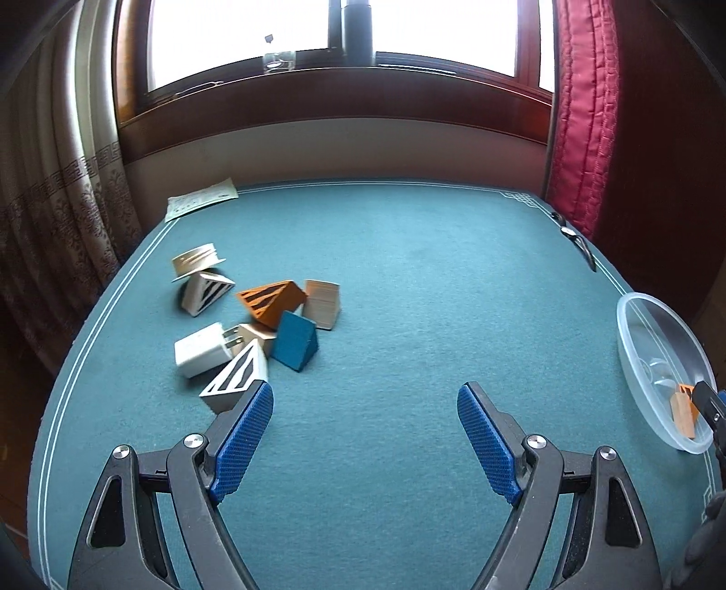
Imagine walking toward the camera from a point far beyond both objects along its line of sight. Which would you reach second, the white plug or the paper slip? -> The white plug.
Would a person facing the camera see the paper slip to the left of the tan block at (322, 304)? -> No.
Of the tan block at (322, 304) or the paper slip, which one would someone be wrong to call the one on the right in this photo? -> The paper slip.
Raising the minimum range of a depth filter until one of the blue wedge at (295, 341) or the paper slip is dropped, which goes first? -> The blue wedge.
